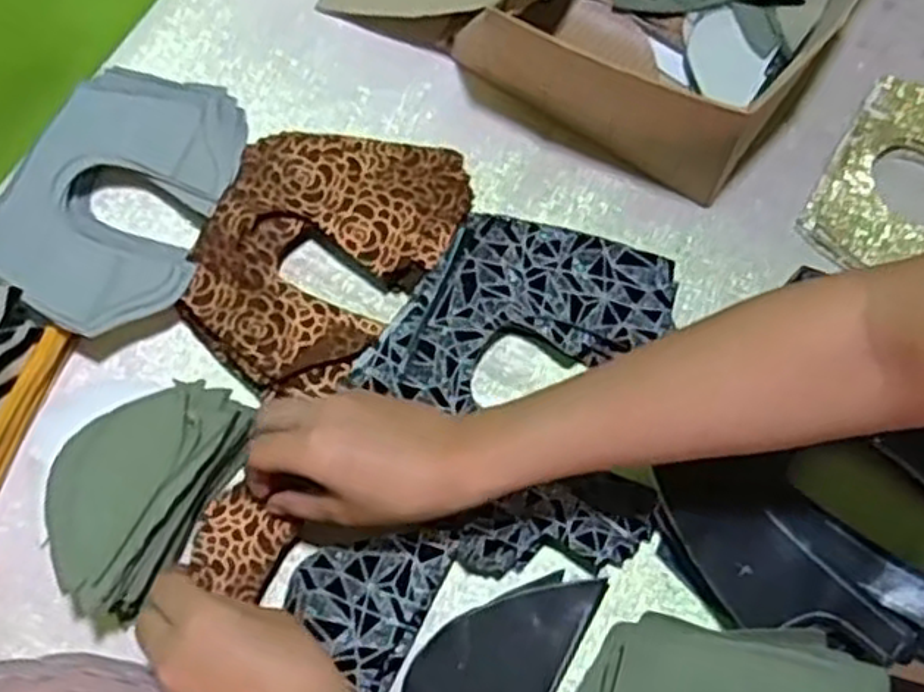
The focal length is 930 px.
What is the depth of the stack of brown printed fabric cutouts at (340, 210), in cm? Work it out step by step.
Endpoints: (408, 144), (258, 393)
Physical span ≈ 17.4 cm
Span in the image = √((408 − 258)² + (393 − 144)²) = 291 px
Distance from the camera = focal length × physical span / span in the image = 930 × 17.4 / 291 = 55.6 cm
